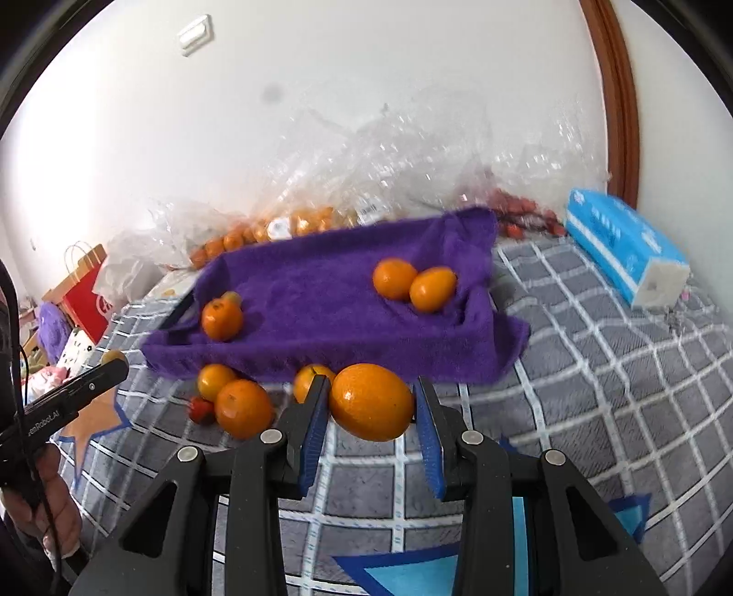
(1) How far back from the lens is the spot at (392, 227), in centimetres? Number only.
Solution: 33.2
(2) distance camera the spot at (590, 162)
(in centimetres) Number only.
Solution: 28.5
(3) Is the separation between the spot at (196, 322) and the camera under 60 cm? Answer yes or no.
Solution: yes
(4) How far into the scene is the spot at (217, 289), counting from the camera, in centimetres? Number only.
Solution: 33.6
